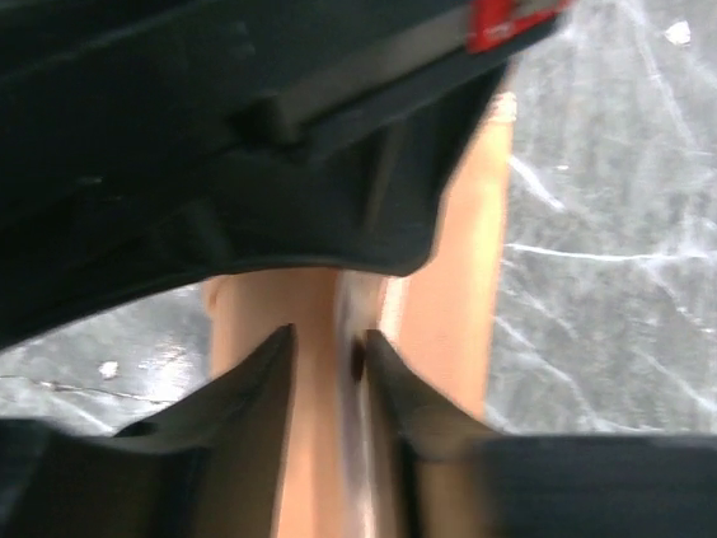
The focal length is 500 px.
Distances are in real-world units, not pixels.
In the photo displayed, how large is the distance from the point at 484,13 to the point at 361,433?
0.139 m

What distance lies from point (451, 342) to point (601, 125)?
0.102m

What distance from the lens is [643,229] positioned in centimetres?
19.9

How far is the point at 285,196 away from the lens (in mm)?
91

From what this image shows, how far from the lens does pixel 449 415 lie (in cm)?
8.4

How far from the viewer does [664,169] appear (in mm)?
198

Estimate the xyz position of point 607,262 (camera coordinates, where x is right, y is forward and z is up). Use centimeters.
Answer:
(9.8, 19.7, 0.2)

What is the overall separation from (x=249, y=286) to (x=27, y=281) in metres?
0.106

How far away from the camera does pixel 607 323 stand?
0.200 meters

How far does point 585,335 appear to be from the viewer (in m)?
0.199

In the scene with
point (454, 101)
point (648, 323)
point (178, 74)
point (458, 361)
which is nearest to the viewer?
point (178, 74)

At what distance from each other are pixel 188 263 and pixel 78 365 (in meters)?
0.117

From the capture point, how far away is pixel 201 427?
75 mm

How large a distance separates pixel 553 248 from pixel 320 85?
0.160 m

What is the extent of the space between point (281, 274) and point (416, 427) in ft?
0.309

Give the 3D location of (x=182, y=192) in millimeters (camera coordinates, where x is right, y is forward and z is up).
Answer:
(-22, 61, 9)

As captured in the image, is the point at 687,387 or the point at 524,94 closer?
the point at 524,94

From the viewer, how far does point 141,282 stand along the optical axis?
2.79 inches

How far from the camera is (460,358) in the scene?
17.9 cm

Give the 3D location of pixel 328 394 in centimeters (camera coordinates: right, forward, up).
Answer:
(-1.0, 16.6, -4.2)

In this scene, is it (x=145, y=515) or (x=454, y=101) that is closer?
(x=145, y=515)

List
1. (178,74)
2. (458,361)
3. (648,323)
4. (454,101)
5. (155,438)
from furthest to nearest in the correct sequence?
(648,323) > (458,361) > (454,101) > (155,438) > (178,74)

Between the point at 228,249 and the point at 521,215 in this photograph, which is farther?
the point at 521,215
